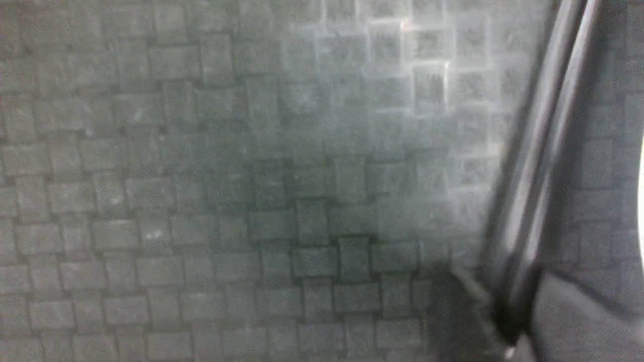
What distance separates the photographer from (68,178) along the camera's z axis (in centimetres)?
12.3

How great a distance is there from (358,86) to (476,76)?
3.0cm

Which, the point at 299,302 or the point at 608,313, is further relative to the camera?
the point at 299,302

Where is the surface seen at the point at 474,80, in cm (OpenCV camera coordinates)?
(3.6, -2.8, 11.5)

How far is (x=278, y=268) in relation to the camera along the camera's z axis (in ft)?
0.407

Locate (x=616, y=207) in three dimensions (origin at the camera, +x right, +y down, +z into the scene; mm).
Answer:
(73, 5, 118)

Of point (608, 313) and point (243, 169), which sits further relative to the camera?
point (243, 169)

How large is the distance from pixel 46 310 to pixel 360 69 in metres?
0.109

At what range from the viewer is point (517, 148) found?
114 mm

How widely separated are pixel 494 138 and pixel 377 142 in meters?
0.030

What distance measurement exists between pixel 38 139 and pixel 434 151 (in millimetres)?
105

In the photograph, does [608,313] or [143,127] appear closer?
[608,313]

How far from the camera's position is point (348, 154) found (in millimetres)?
119

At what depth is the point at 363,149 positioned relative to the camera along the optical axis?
119 millimetres

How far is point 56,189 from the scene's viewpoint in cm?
12.3

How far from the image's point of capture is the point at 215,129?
0.120 m

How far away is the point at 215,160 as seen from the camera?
0.397 ft

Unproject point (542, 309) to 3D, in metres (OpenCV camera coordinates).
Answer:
(0.052, 0.030, 0.113)

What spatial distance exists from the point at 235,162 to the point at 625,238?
0.104 meters

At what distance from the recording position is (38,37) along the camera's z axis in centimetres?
11.8

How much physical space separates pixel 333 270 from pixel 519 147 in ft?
0.188
